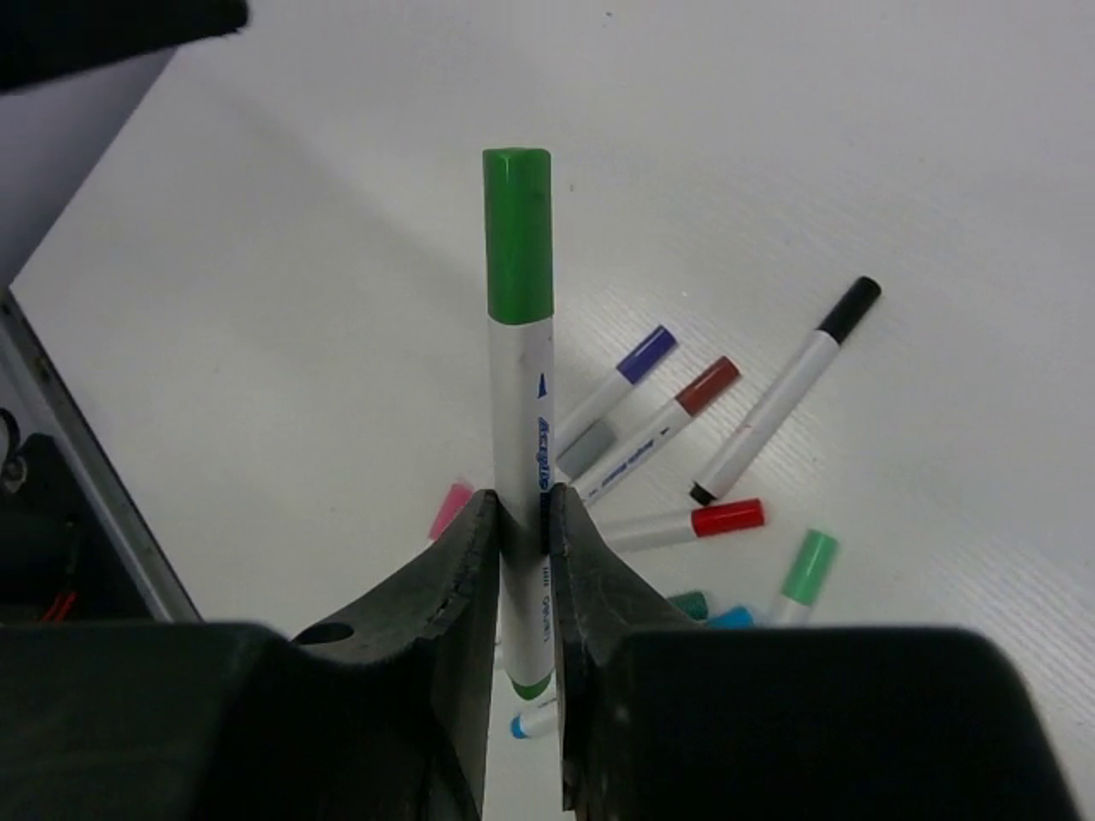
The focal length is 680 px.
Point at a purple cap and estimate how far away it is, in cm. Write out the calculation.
Position in the image: (659, 342)
Edge pixels: (624, 376), (669, 331)
Size in the image = sqrt((669 - 624)^2 + (376 - 331)^2) = 64 px
Actual size ≈ 3.0 cm
Depth = focal length * actual size / size in the image = 680 * 3.0 / 64 = 31.9 cm
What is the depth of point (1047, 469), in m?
0.255
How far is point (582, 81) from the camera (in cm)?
37.4
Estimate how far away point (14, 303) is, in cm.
55.7
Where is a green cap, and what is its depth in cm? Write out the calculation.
Position in the image: (515, 171)
Edge pixels: (516, 149), (520, 323)
Size in the image = sqrt((520 - 516)^2 + (323 - 149)^2) = 174 px
Actual size ≈ 3.0 cm
Depth = focal length * actual size / size in the image = 680 * 3.0 / 174 = 11.7 cm
